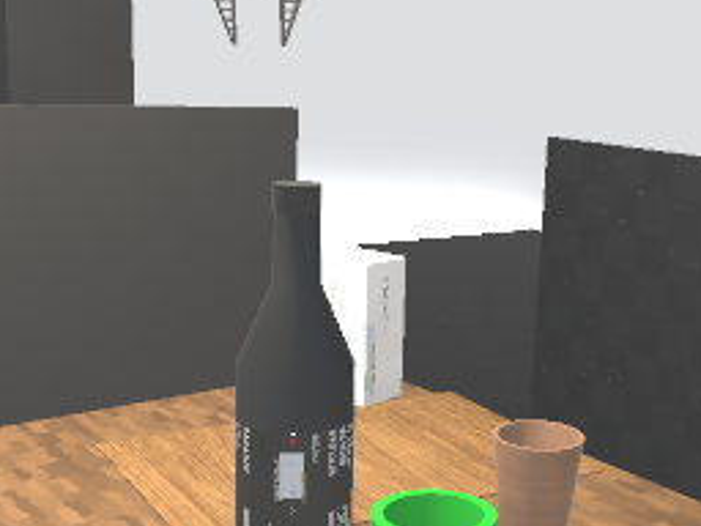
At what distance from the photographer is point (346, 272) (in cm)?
122.3

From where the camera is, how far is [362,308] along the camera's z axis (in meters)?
1.21

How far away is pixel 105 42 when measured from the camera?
5.864 ft

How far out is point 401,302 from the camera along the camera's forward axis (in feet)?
4.10

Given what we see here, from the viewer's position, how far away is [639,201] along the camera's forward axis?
1408 millimetres
